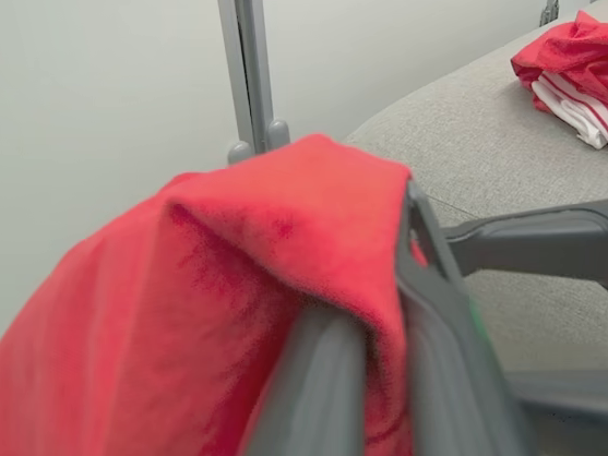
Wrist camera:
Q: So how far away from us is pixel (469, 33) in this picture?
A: About 1.167 m.
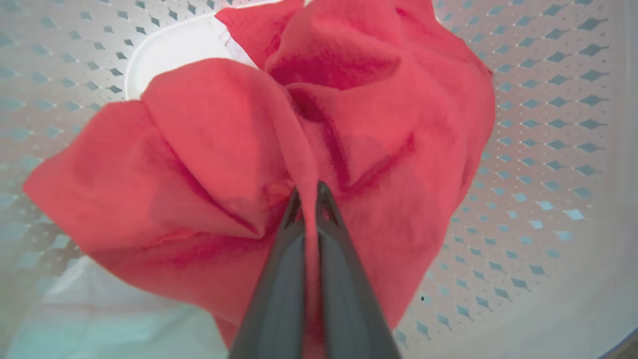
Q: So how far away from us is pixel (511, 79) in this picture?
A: About 0.146 m.
